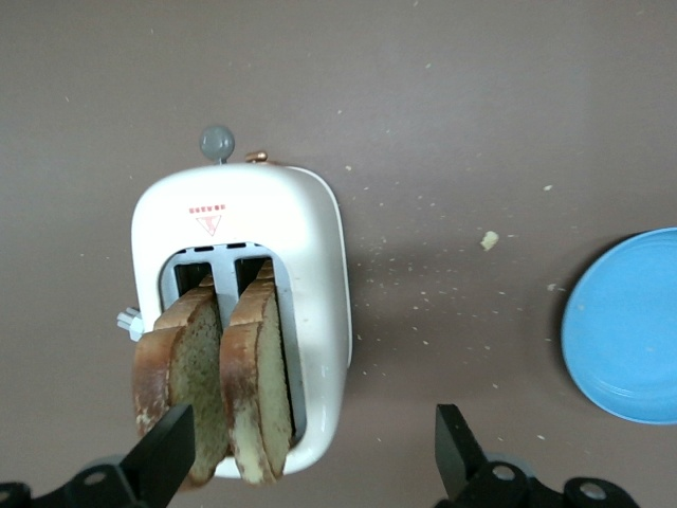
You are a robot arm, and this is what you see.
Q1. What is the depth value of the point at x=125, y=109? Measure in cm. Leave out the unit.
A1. 41.1

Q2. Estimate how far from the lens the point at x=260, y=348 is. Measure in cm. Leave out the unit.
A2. 22.2

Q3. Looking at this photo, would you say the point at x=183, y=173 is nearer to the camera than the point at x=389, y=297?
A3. Yes

